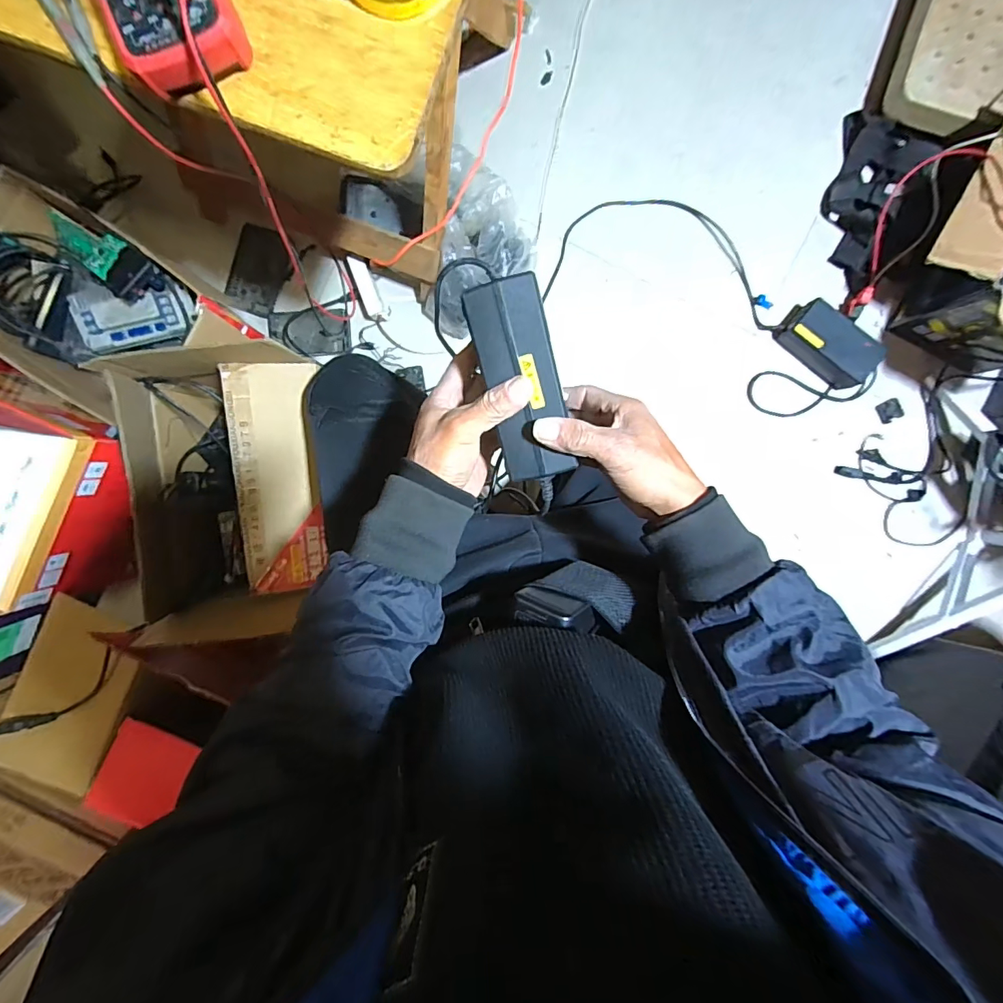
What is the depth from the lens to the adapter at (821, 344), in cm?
88.4
